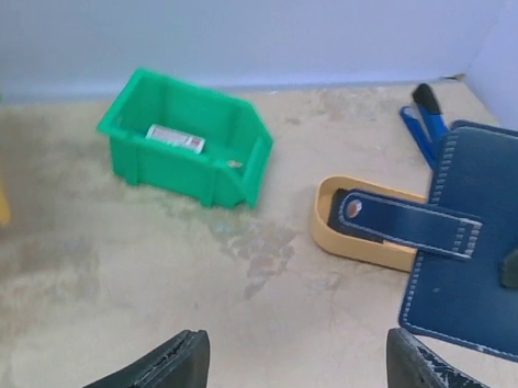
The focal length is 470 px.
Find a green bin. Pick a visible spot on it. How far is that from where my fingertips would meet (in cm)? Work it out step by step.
Where the fingertips would meet: pixel (296, 339), depth ≈ 14.8 cm
Green bin: pixel (218, 173), depth ≈ 52.0 cm
Ahead = object depth - fingertip depth = 52.0 - 14.8 = 37.2 cm
Right of the fingertips ≈ -10.5 cm
Down from the fingertips ≈ -12.0 cm
Straight-line distance = √(ahead² + right² + down²) = √(37.2² + (-10.5)² + (-12.0)²) = 40.5 cm
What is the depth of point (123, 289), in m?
0.480
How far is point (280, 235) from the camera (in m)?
0.575
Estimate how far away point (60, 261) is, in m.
0.479
